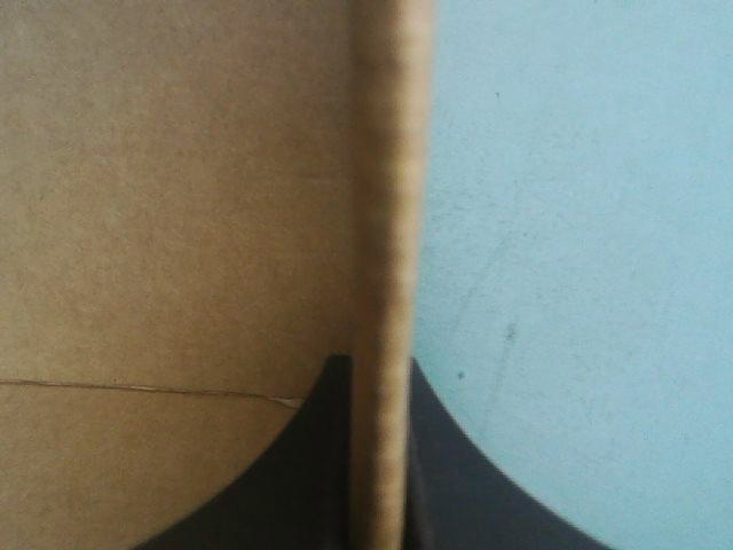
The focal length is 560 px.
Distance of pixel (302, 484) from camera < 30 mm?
No.
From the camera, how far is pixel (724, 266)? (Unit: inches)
13.0 in.
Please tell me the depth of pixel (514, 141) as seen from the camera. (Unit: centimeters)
34.8 cm.
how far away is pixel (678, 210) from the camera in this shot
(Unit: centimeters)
33.7 cm.
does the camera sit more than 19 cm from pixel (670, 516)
Yes.
